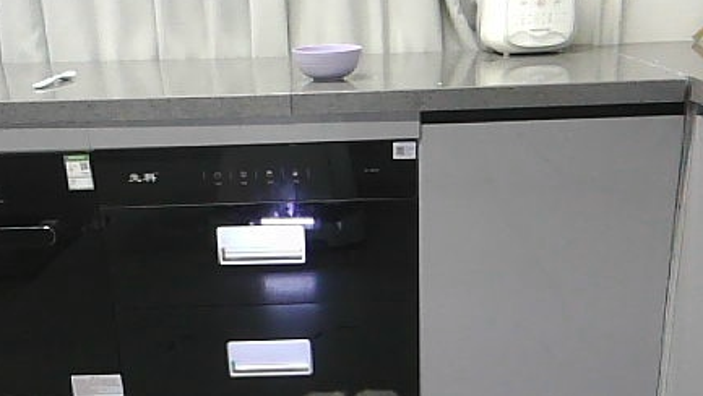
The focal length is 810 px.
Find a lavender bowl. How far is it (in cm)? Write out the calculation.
Location: (323, 60)
Edge pixels: (296, 62), (357, 62)
Size in the image = 357 - 296 = 61 px
Physical size: about 11.9 cm
Depth = focal length * physical size / size in the image = 810 * 11.9 / 61 = 158.0 cm
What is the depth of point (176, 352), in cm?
159.1
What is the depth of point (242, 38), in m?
1.937
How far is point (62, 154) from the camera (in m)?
1.439
